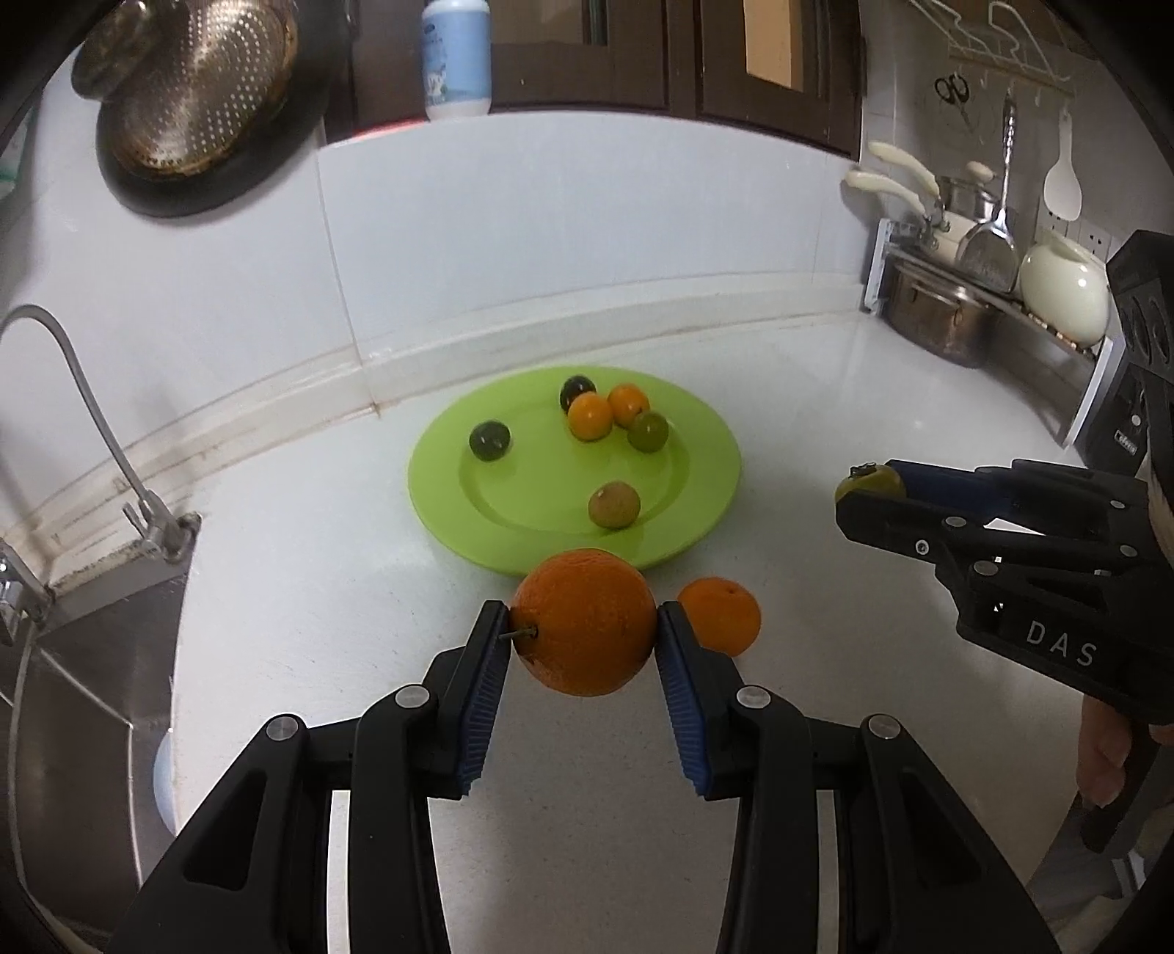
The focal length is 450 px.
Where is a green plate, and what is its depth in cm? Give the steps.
Pixel: (515, 511)
Opposite edges: (408, 478), (740, 460)
Span in pixels = √((740 - 408)² + (478 - 460)²) = 332 px
Real span ≈ 21.4 cm
Distance from the camera = focal length · real span / span in pixels = 450 · 21.4 / 332 = 29.0 cm
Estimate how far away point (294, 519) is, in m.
0.278
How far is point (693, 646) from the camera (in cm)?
9.5
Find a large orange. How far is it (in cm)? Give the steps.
Pixel: (588, 604)
Opposite edges: (583, 549), (583, 696)
Span in pixels = 696 - 549 = 147 px
Real span ≈ 3.7 cm
Distance from the camera = focal length · real span / span in pixels = 450 · 3.7 / 147 = 11.3 cm
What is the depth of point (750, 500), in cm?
27.8
